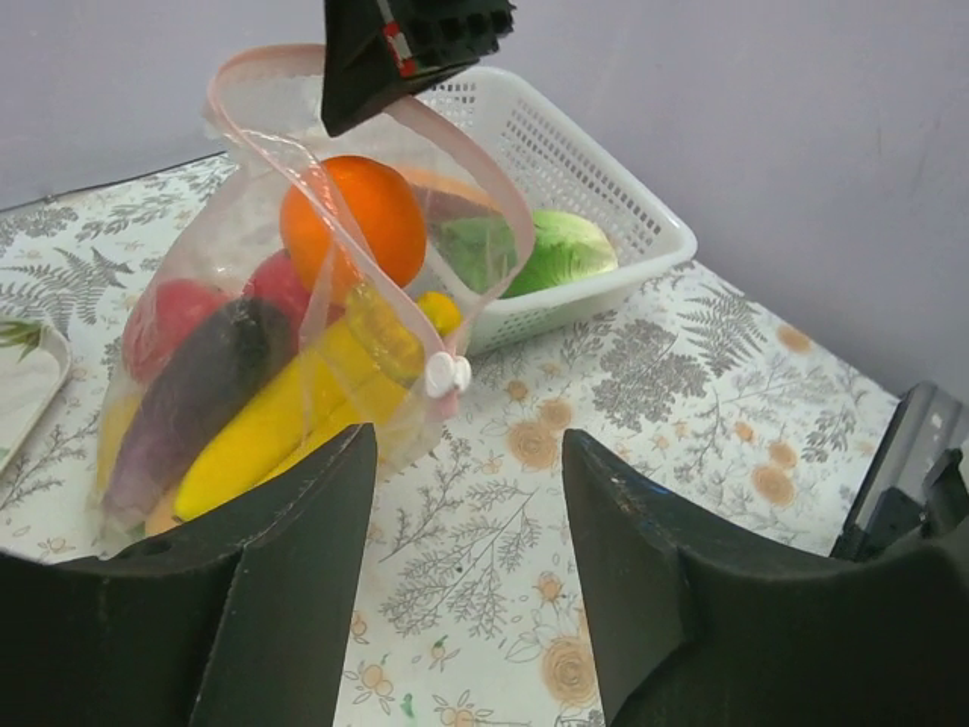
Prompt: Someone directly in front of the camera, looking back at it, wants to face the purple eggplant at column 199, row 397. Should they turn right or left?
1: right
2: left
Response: 1

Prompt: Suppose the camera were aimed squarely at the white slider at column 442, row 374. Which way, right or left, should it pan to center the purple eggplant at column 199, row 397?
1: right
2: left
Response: 2

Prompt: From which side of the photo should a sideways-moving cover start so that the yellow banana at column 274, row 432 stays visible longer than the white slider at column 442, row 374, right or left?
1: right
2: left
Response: 1

